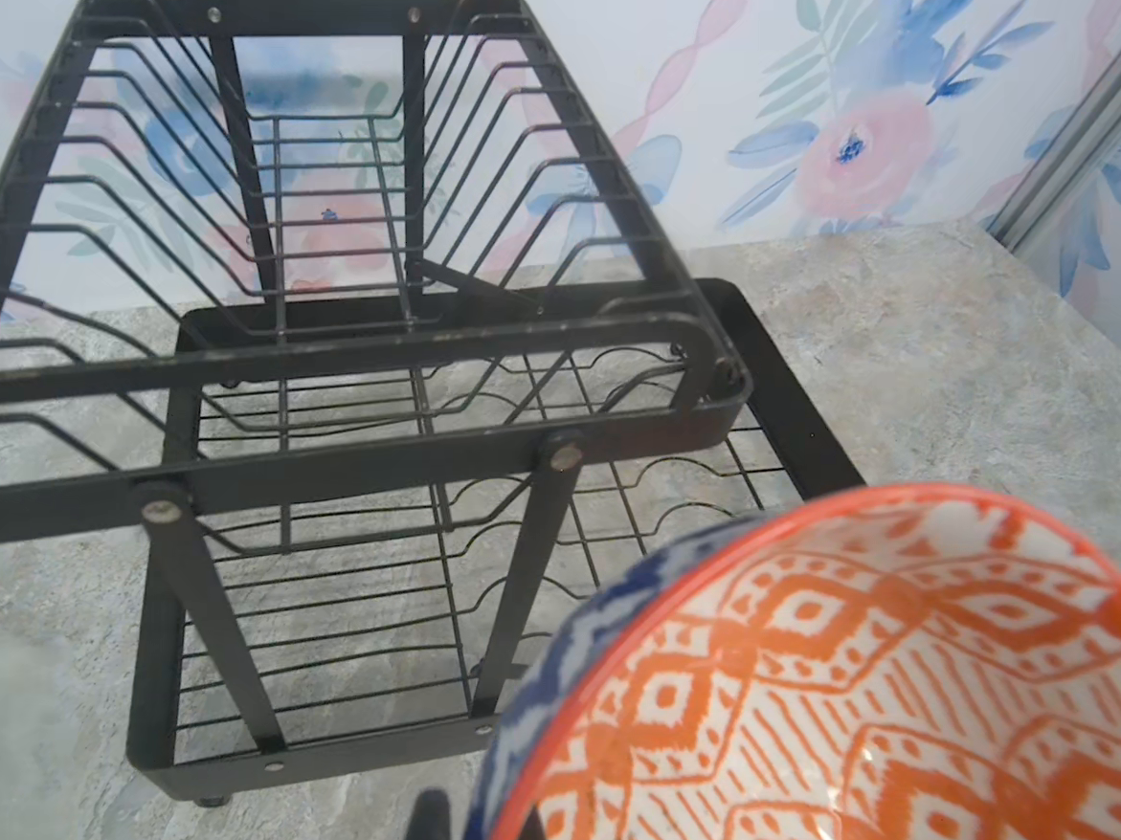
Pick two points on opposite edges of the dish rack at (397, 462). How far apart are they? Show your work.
Actual span ≈ 23.2 cm
Opposite edges: (18, 540), (599, 124)
Span in pixels = √((599 − 18)² + (540 − 124)²) = 715 px
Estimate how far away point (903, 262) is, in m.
0.652
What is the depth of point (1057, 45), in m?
0.579
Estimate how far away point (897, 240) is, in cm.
67.6
